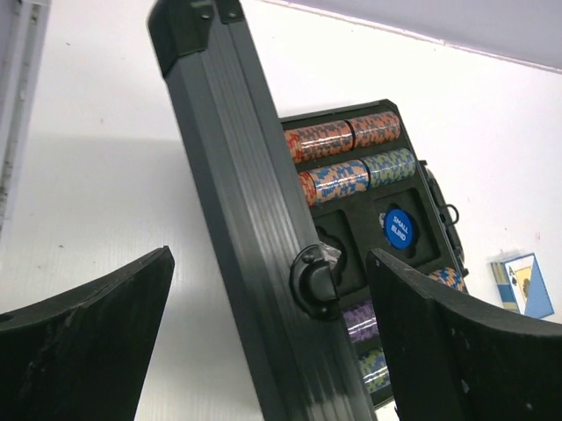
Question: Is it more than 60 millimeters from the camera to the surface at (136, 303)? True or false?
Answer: true

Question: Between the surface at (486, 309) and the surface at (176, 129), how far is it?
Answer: around 404 millimeters

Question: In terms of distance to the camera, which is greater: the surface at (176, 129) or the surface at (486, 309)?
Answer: the surface at (176, 129)

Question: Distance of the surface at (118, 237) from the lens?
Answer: around 377 millimeters

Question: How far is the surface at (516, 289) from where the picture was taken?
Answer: around 480 millimeters

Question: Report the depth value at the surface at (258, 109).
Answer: around 172 millimeters

